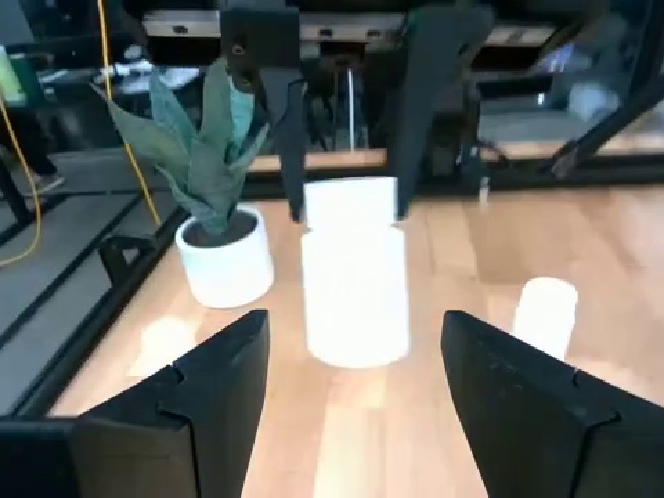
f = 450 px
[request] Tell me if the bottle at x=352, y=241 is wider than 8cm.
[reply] nope
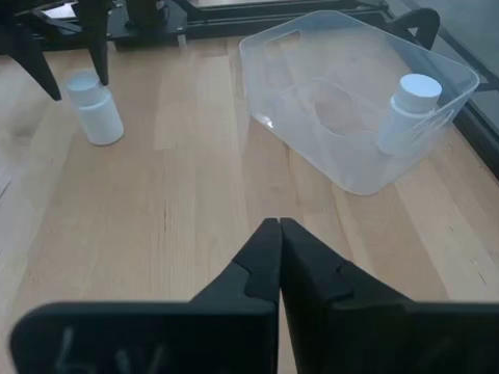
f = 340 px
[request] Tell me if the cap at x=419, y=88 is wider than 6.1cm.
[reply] nope
